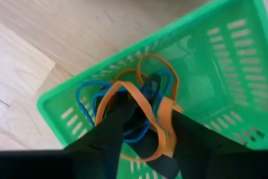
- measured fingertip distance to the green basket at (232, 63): 0.088m
